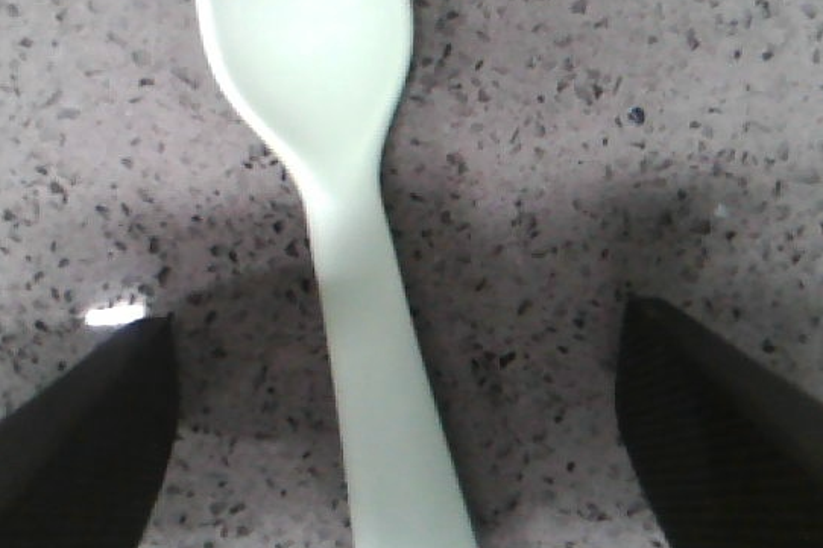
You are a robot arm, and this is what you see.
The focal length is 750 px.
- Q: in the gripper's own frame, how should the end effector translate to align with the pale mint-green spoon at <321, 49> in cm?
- Shift 1.2 cm left and 4.6 cm up.
